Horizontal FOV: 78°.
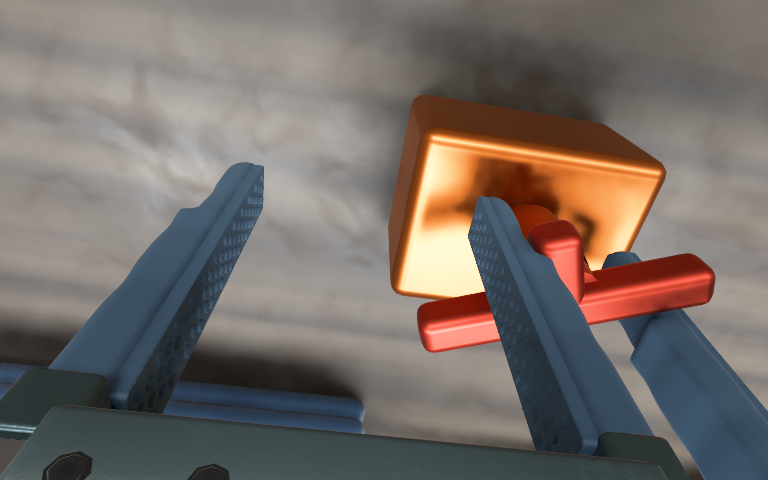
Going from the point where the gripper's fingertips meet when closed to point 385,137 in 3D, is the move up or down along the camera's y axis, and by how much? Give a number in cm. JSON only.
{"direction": "up", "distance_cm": 3.6}

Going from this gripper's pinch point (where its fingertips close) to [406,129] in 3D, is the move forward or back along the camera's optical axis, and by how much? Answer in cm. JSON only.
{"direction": "forward", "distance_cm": 5.8}

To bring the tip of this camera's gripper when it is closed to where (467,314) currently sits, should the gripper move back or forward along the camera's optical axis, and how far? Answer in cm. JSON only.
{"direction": "back", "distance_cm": 2.2}

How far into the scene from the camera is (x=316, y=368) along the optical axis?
301mm

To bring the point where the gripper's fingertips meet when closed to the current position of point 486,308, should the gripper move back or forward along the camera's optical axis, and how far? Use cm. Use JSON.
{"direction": "back", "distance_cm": 2.2}

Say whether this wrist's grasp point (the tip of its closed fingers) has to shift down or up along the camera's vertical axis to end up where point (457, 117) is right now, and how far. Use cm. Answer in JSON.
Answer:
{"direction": "up", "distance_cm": 3.4}

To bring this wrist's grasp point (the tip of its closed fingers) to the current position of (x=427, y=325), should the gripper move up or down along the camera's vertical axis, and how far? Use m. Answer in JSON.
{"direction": "down", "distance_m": 0.040}

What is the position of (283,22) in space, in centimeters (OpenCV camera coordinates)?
(-4.3, -9.3, 20.1)

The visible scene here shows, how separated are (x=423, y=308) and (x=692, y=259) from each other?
0.083 metres

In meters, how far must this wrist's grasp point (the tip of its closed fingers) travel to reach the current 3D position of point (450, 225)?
0.035

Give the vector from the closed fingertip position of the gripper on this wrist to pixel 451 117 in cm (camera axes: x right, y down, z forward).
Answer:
(3.1, -3.4, 1.5)

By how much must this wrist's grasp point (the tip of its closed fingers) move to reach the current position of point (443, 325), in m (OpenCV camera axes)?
(0.023, 0.040, -0.022)

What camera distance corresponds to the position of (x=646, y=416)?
1.075 feet

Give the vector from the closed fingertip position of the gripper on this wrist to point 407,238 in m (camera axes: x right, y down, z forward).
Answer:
(0.014, 0.013, 0.019)

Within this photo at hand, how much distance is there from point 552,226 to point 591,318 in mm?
32

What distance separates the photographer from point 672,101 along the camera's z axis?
220 millimetres

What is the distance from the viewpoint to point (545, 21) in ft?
0.665

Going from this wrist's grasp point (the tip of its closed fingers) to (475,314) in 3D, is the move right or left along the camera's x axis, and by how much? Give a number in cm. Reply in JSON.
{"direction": "right", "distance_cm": 3.3}

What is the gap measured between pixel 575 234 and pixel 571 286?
16mm

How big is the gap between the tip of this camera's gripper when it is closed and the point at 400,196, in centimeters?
4.2
